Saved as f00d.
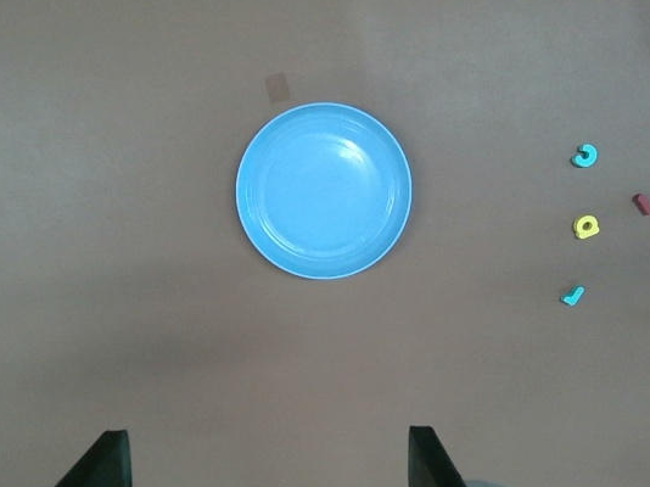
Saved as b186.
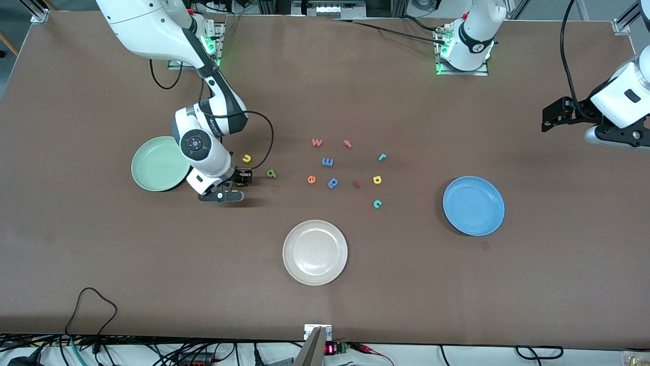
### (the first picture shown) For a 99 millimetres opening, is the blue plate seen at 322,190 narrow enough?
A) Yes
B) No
B)

